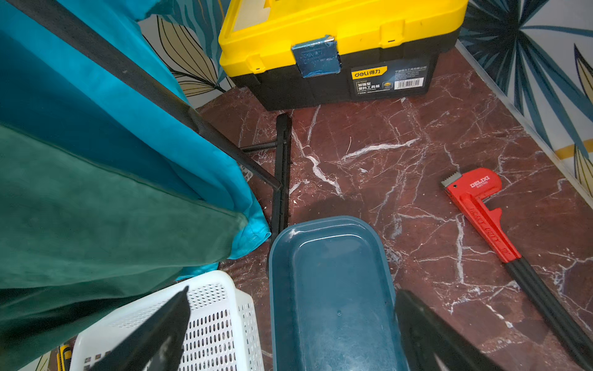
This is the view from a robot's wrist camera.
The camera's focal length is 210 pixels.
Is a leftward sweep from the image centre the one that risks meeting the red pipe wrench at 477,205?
no
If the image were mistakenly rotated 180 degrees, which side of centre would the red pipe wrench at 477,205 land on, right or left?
left
